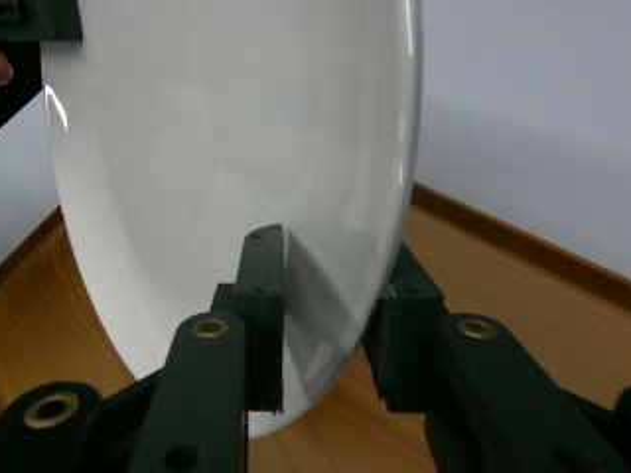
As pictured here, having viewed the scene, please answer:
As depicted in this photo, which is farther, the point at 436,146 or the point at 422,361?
the point at 436,146

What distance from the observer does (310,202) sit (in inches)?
3.80

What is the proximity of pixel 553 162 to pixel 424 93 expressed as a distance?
3.89 inches

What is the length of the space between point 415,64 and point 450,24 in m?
0.29

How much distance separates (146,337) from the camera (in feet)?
0.59

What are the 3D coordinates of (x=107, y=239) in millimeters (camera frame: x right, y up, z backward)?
(-97, -1, -192)

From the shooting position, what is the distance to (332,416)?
0.647 feet

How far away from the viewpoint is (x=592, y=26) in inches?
10.73

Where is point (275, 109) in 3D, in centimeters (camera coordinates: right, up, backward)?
(-1.0, 3.2, -10.6)

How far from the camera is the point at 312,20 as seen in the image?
0.301 ft

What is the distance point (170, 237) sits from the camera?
17.0 cm

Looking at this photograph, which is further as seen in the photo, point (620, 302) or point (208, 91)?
point (620, 302)

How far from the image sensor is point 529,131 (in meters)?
0.25

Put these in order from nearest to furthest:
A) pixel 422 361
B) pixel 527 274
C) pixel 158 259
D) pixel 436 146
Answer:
pixel 422 361
pixel 158 259
pixel 527 274
pixel 436 146

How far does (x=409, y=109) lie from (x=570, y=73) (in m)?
0.24

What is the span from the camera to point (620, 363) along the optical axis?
0.581ft

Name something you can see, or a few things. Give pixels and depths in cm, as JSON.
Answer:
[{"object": "tray", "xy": [557, 286], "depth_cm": 19.8}]

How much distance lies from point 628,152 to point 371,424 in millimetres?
184
